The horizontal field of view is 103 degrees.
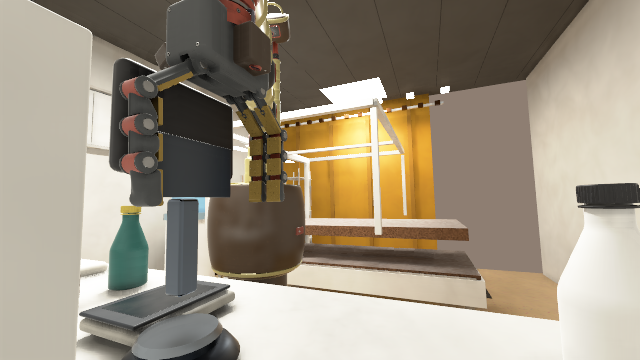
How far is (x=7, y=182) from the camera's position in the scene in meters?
0.08

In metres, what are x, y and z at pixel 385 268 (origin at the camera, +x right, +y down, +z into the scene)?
(0.517, 0.699, 2.027)

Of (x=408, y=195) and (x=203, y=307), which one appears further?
(x=408, y=195)

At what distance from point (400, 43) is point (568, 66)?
159.6cm

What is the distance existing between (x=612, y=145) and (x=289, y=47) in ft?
9.39

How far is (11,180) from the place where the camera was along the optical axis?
0.08 m

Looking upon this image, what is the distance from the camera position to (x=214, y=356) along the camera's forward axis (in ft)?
0.75

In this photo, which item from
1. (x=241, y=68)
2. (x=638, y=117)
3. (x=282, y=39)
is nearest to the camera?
(x=241, y=68)

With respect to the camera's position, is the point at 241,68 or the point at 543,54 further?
the point at 543,54

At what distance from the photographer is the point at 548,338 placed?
0.28m

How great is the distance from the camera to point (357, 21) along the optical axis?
7.572 feet

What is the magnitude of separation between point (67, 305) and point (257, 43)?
222mm

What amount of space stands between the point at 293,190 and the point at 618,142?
2465mm

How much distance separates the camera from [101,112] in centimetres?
240.6

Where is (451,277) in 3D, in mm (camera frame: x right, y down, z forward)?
(939, 696, 1831)

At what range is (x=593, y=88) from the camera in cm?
211.7

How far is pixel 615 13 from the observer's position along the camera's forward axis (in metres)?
1.84

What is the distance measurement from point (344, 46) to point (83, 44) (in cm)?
293.2

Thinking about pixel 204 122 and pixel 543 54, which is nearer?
pixel 204 122

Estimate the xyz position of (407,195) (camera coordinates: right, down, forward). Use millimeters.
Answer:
(1345, 238, 3945)

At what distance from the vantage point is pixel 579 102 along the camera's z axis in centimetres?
231.8

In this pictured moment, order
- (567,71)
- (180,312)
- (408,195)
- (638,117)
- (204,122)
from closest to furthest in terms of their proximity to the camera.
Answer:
(204,122), (180,312), (638,117), (567,71), (408,195)

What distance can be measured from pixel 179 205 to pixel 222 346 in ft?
0.46
